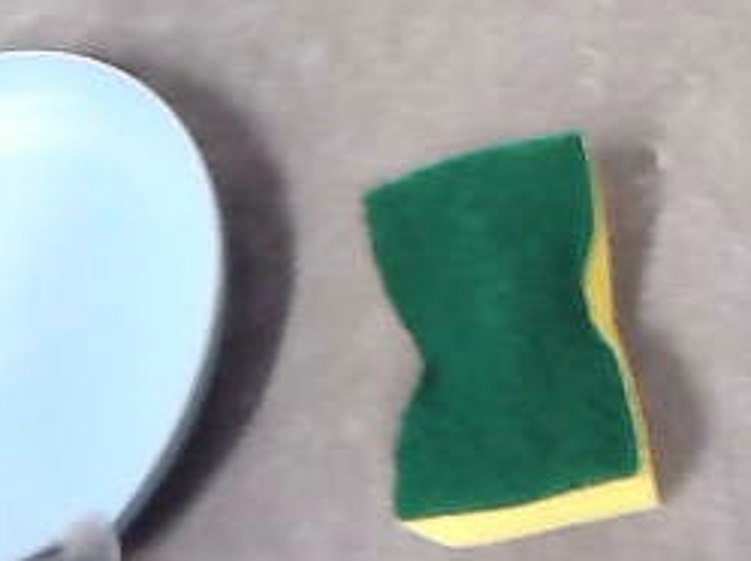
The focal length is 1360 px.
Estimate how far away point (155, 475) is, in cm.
38.7
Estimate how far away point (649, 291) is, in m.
0.380
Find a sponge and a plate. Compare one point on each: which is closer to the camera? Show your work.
Sponge: pixel (526, 438), depth ≈ 34.0 cm
Plate: pixel (1, 236), depth ≈ 46.3 cm
Comparison: 34.0 < 46.3
Closer to the camera: sponge
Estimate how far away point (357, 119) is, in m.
0.437
